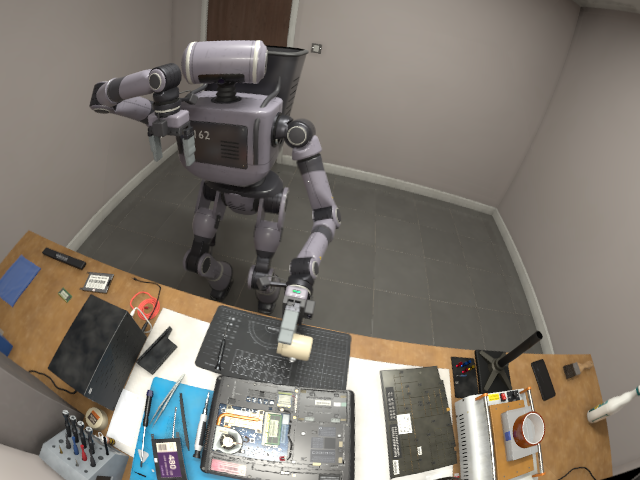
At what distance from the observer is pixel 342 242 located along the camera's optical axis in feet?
6.701

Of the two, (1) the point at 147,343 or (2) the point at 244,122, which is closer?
(1) the point at 147,343

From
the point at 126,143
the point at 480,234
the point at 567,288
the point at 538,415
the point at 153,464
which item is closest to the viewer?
the point at 153,464

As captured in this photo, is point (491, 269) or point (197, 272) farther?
point (491, 269)

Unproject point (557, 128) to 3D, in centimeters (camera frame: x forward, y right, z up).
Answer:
(167.1, 208.4, 97.8)

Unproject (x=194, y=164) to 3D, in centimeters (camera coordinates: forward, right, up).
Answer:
(85.7, -42.7, 25.7)

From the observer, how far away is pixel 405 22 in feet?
5.458

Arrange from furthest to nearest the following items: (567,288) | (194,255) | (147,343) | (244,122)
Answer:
(567,288)
(194,255)
(244,122)
(147,343)

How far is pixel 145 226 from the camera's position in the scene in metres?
1.859

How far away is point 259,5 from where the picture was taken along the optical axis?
170.8 cm

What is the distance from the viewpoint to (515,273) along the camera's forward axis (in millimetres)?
2076

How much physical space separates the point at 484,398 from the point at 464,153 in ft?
7.944

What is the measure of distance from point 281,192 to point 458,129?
1.944m

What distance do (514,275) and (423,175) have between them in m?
1.308

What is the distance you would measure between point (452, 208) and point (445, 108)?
1035 millimetres

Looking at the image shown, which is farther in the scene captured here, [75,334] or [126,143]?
[126,143]

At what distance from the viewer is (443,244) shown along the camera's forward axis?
7.228ft

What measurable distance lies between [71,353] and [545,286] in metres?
2.659

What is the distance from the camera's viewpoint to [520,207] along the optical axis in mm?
2208

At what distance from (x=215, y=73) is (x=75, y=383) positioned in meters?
0.815

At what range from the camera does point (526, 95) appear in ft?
5.873

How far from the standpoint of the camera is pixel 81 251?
156.6 centimetres

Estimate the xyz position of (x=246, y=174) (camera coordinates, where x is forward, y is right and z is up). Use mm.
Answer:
(860, -237, 211)
